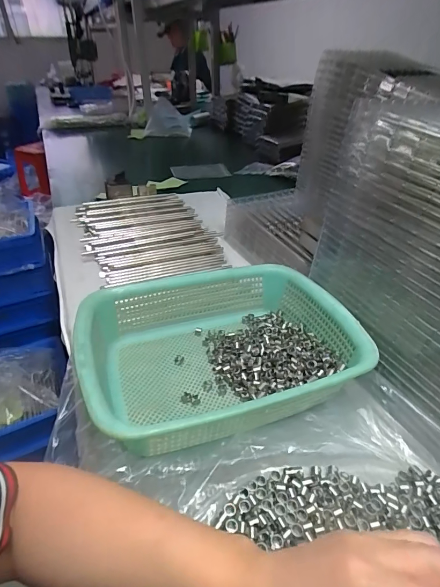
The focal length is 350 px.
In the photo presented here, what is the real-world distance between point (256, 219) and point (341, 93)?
0.24 metres

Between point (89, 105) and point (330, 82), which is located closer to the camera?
point (330, 82)

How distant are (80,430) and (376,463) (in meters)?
0.30

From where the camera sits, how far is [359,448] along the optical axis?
356 millimetres

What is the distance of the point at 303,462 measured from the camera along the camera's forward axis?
0.34 meters

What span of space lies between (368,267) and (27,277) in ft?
3.34

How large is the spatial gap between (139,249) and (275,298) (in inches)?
11.35

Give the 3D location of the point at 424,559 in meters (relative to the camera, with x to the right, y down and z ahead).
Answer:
(0.105, 0.137, 0.181)

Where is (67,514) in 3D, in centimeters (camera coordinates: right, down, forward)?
(-11.1, 16.1, 25.7)

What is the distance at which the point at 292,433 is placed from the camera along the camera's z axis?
0.37 meters

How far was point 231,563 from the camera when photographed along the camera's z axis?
0.21 metres

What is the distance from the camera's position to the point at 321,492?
1.034 ft

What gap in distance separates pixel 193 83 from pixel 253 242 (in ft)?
4.64

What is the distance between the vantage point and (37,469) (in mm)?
290

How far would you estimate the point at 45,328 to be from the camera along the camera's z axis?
3.854 feet

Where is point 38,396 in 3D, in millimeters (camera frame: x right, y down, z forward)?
(-472, 268, 920)

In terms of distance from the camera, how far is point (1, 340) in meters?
1.14

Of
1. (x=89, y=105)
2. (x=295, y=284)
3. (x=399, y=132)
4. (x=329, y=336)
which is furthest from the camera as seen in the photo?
(x=89, y=105)

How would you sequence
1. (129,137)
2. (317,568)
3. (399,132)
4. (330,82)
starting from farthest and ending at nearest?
(129,137)
(330,82)
(399,132)
(317,568)

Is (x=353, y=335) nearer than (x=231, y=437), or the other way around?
(x=231, y=437)

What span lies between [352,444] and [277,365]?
0.11m

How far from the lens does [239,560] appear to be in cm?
21.6
